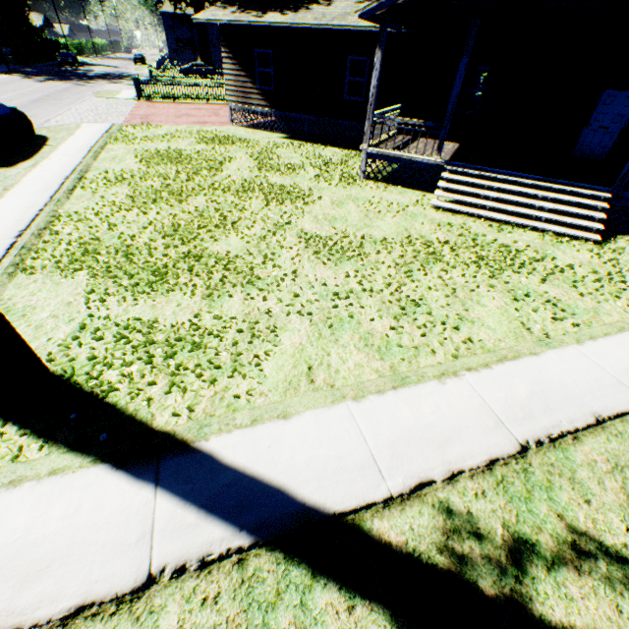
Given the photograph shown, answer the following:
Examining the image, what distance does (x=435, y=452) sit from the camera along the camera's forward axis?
3.57 m

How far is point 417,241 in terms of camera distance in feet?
26.3

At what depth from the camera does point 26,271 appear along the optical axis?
5902 mm

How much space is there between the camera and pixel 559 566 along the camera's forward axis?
2.81 metres

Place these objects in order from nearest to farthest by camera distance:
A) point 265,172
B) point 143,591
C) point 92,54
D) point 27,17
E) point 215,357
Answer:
point 143,591, point 215,357, point 265,172, point 27,17, point 92,54

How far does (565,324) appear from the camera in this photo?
5.71 metres

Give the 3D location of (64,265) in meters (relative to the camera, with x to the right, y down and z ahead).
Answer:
(-4.91, -0.96, 6.18)

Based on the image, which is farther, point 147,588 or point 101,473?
point 101,473

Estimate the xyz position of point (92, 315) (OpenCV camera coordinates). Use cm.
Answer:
(-358, 2, 509)

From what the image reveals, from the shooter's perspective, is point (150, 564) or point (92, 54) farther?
point (92, 54)

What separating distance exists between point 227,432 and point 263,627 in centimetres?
170

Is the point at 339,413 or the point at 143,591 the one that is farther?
the point at 339,413

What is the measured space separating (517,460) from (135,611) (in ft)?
12.8

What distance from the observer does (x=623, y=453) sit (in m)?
3.70

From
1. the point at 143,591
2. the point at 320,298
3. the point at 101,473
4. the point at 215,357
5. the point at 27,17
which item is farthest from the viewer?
the point at 27,17

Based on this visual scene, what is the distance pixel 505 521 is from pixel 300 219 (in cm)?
756

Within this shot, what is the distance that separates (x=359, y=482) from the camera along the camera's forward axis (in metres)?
3.27

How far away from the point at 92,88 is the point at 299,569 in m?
38.4

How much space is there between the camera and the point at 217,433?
358 centimetres

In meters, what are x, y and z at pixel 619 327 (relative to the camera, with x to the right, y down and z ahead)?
(5.40, 0.23, 5.56)

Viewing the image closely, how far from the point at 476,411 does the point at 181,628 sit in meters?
3.68

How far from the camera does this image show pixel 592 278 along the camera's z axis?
23.2 feet

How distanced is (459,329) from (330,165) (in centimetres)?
1006
